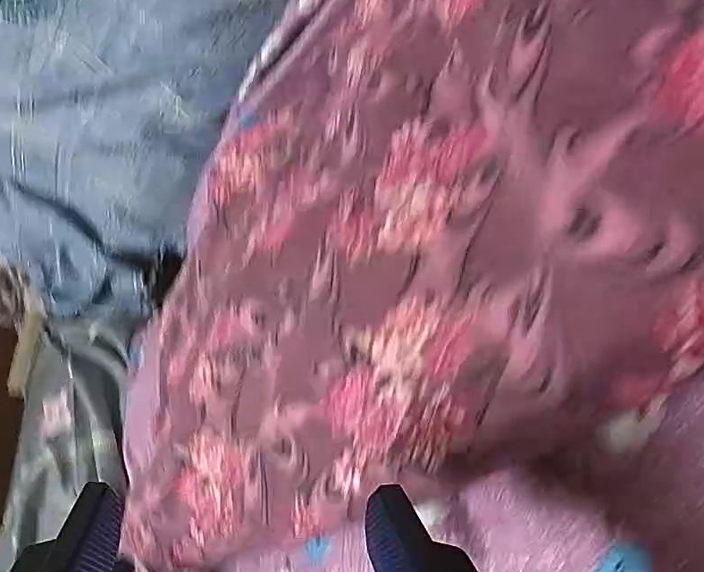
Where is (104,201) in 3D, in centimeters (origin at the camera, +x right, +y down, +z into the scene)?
(-27.7, -10.2, 57.7)

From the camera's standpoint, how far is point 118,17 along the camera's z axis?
1.372 feet

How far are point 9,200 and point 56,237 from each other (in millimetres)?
85

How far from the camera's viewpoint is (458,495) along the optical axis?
0.471 feet

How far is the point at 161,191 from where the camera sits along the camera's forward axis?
551 mm

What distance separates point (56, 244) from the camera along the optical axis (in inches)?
25.15

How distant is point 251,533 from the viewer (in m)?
0.236

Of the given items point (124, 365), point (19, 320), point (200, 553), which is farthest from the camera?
point (19, 320)

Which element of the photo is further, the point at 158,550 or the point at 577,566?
the point at 158,550

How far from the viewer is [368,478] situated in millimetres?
171

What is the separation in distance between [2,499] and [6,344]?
28.2 cm

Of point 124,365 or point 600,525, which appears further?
point 124,365

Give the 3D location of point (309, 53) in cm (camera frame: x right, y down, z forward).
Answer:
(-2.3, -16.2, 35.8)

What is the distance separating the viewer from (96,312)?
0.678m

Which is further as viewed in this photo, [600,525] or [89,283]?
[89,283]

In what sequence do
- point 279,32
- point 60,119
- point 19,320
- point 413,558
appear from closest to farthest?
point 413,558, point 279,32, point 60,119, point 19,320

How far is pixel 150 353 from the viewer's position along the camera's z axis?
536 mm

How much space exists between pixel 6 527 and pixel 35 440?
0.451ft

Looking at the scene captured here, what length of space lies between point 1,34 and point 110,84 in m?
0.145

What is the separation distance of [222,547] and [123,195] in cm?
42.9

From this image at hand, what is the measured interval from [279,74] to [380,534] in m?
0.360

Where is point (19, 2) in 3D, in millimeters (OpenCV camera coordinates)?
(-301, -291, 413)

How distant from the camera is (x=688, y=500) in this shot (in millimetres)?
86
